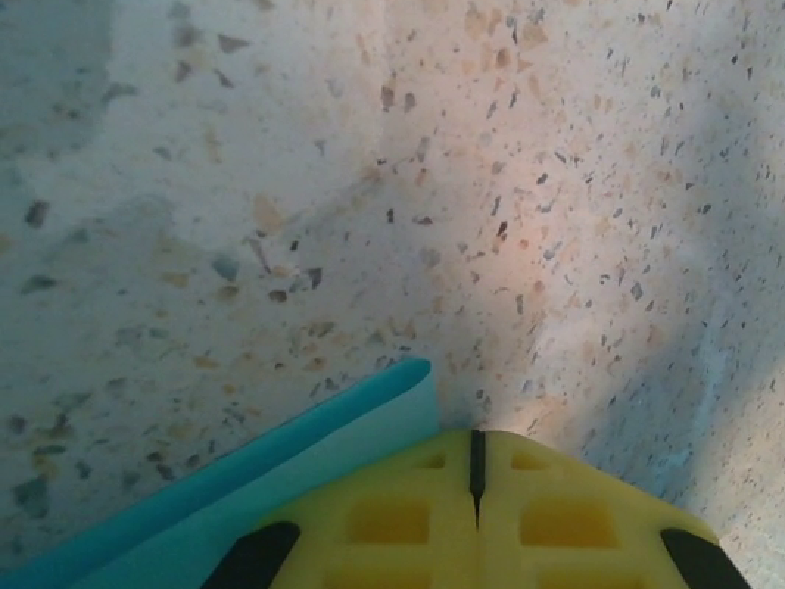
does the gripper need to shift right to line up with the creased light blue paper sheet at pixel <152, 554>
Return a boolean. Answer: false
